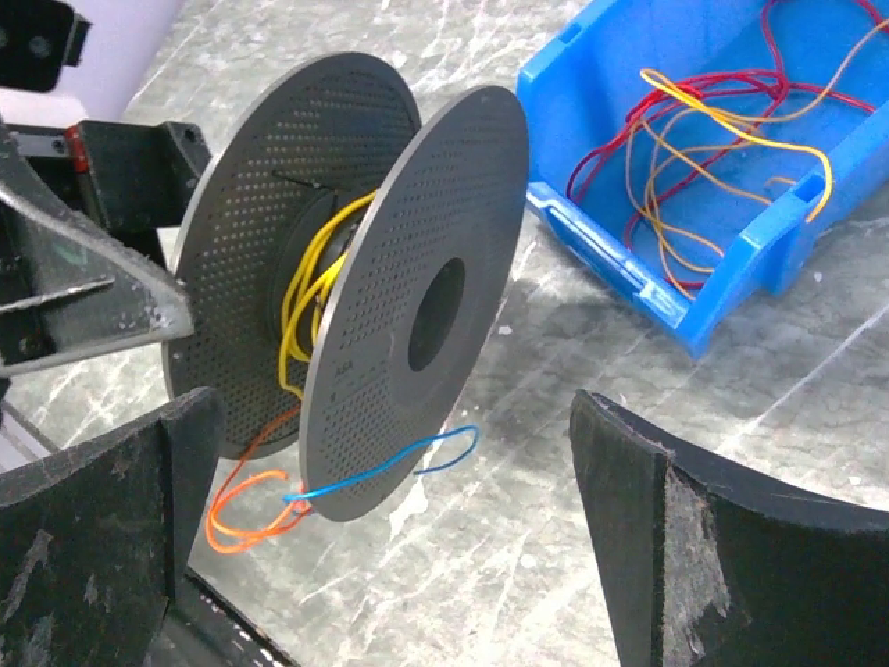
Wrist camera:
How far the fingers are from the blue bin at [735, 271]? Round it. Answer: 7 in
